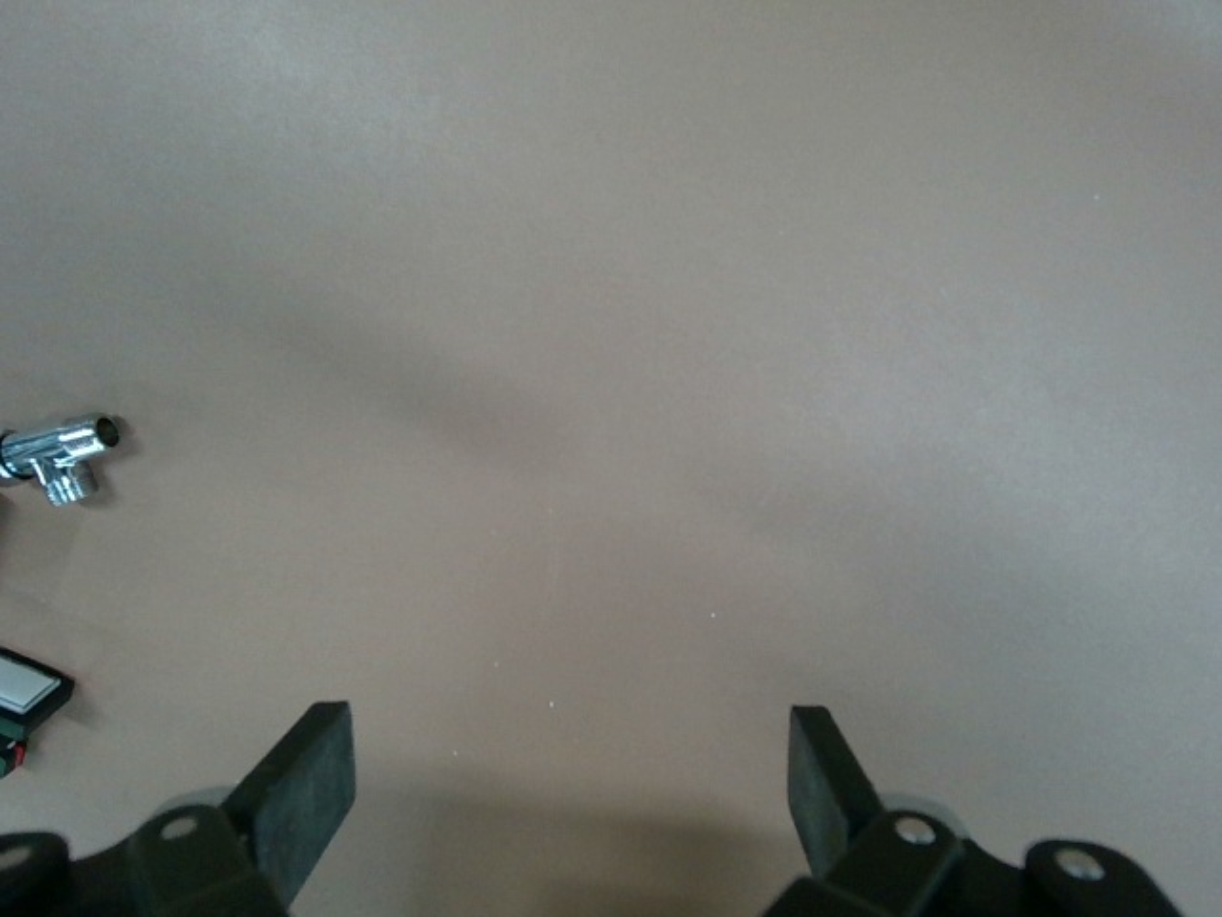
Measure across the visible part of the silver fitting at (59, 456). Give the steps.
Physical size ≈ 3.7 cm
Edges: (54, 426), (69, 503)
Apparent size = √((69 - 54)² + (503 - 426)²) = 78 px
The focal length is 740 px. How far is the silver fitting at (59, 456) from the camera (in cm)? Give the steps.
Depth = focal length · physical size / apparent size = 740 · 3.7 / 78 = 35.1 cm
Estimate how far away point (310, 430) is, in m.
0.35
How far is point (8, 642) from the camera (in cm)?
37.9
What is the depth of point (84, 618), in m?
0.38
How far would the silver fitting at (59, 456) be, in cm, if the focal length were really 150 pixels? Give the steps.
Depth = focal length · physical size / apparent size = 150 · 3.7 / 78 = 7.1 cm
